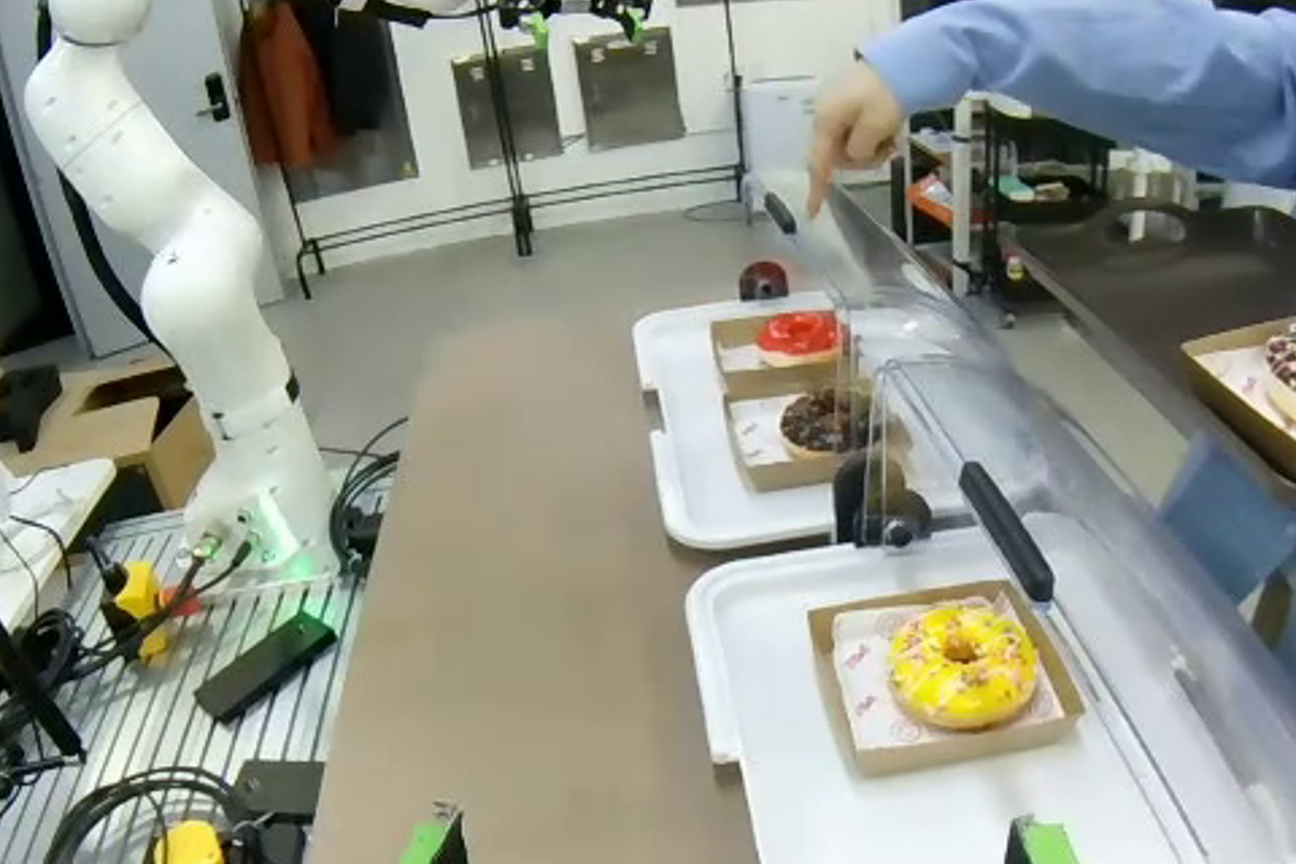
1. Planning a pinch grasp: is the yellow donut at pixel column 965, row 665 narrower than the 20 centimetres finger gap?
yes
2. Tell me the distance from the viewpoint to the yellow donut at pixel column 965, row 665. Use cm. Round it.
58 centimetres
